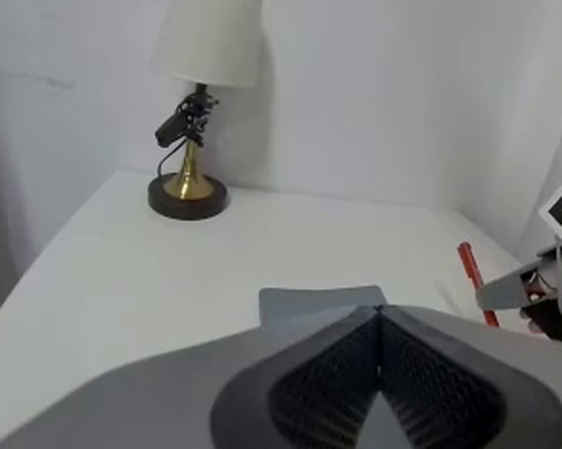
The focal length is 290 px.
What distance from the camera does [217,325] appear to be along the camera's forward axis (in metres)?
0.327

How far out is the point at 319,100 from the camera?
20.97 inches

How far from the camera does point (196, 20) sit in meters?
0.328

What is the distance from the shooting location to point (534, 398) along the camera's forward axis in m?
0.043

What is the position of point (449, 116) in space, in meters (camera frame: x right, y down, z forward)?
(0.385, -0.246, 0.558)

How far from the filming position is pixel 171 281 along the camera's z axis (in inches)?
14.52

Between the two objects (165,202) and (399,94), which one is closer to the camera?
(165,202)

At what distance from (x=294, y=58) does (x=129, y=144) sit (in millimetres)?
358

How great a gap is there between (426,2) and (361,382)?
0.656 meters

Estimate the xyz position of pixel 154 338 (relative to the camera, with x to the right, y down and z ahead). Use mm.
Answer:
(-128, 114, 298)

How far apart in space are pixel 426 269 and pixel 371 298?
0.526 feet

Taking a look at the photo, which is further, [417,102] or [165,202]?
[417,102]

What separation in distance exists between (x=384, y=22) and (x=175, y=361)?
608 millimetres

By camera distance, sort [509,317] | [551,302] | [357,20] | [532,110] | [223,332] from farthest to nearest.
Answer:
[532,110], [357,20], [509,317], [223,332], [551,302]

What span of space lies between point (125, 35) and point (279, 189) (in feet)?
1.367

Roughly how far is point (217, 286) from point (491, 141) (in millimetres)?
719

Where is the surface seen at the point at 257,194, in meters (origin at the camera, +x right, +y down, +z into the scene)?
(-0.047, -0.058, 0.599)

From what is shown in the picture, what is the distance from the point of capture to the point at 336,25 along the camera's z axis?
0.458 metres

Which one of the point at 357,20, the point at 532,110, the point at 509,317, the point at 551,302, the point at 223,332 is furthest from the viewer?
the point at 532,110

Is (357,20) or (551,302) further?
(357,20)

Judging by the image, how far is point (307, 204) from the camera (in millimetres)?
596

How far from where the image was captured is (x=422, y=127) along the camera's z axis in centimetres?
57.1

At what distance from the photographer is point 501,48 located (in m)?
0.471
